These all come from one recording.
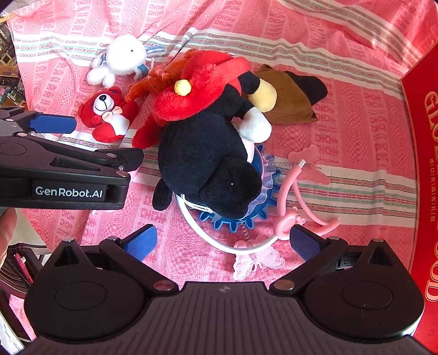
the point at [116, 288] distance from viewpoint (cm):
4.9
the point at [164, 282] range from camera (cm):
5.7
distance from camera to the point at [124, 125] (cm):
28.7
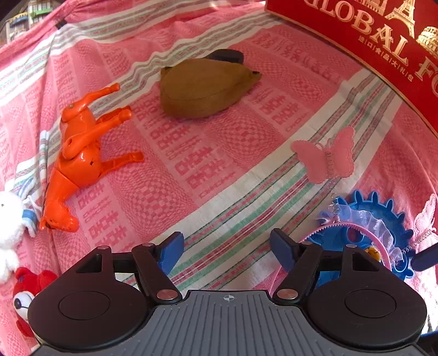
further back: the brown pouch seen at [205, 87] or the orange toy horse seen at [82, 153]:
brown pouch
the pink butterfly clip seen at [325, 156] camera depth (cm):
18.5
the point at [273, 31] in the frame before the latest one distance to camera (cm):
34.5
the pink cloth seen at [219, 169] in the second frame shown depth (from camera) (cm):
18.6
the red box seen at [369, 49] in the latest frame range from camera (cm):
19.7
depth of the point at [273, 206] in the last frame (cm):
17.2
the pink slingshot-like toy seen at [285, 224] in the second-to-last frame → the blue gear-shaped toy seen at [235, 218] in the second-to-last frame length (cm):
7.6
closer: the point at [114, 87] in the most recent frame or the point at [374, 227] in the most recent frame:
point at [374, 227] in the most recent frame
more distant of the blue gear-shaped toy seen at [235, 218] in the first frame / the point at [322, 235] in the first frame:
point at [322, 235] in the first frame
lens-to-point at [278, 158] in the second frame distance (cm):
18.7
